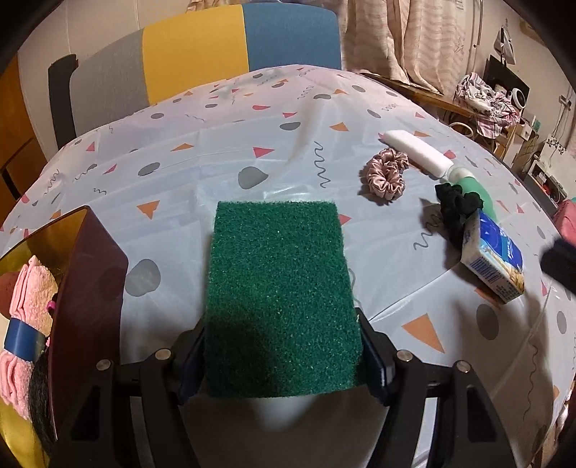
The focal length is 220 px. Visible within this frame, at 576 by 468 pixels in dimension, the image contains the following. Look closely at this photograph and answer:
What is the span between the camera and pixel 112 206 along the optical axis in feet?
0.593

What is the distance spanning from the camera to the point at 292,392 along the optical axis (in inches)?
2.86

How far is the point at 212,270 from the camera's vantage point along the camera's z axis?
98 millimetres

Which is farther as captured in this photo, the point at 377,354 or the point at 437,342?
the point at 437,342

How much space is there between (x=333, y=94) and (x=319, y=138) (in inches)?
6.48

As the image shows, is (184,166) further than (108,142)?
No

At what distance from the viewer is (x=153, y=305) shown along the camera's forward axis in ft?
0.392

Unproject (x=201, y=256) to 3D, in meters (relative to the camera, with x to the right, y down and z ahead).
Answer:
(-0.055, 0.004, 0.142)

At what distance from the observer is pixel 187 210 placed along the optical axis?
0.169 metres

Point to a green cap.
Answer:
(481, 190)

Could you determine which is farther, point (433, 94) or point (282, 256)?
point (433, 94)

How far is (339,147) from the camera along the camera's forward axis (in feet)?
0.771

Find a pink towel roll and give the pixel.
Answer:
(26, 317)

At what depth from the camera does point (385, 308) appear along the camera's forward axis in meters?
0.123

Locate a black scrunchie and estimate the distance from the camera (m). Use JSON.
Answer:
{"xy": [457, 207], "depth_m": 0.140}

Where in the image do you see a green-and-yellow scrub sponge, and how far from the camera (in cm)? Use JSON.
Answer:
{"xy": [279, 295], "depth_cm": 9.3}

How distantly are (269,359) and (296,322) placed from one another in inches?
0.74

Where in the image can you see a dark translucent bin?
(91, 284)

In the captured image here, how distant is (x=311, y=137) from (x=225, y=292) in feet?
0.736

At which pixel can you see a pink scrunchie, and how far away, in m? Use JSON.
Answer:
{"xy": [387, 172], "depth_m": 0.197}

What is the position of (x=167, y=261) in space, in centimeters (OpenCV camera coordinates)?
(-8.0, 0.7, 14.0)

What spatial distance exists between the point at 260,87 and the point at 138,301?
53.0cm

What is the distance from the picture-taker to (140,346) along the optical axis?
102mm
